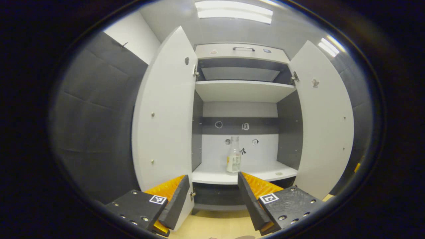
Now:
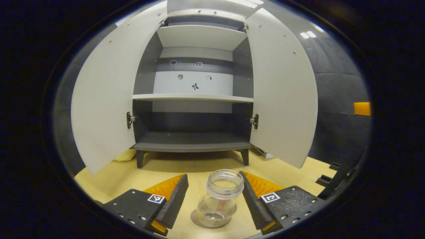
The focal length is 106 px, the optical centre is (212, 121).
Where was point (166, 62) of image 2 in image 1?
[211, 124]
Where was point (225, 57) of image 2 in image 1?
[270, 112]
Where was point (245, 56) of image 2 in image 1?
[293, 121]
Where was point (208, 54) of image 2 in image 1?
[253, 113]
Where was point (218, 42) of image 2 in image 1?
[263, 99]
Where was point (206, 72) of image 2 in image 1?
[253, 135]
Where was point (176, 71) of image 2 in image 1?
[223, 135]
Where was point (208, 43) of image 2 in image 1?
[252, 101]
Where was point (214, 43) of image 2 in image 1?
[259, 101]
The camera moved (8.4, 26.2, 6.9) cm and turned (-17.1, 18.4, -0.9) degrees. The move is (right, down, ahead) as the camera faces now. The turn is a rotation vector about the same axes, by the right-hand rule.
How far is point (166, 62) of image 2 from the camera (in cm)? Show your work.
In image 1: (211, 124)
Lens distortion: too large to triangulate
Estimated depth ≈ 55.2 cm
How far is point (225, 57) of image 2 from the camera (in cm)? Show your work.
In image 1: (270, 112)
Lens distortion: too large to triangulate
Estimated depth ≈ 62.7 cm
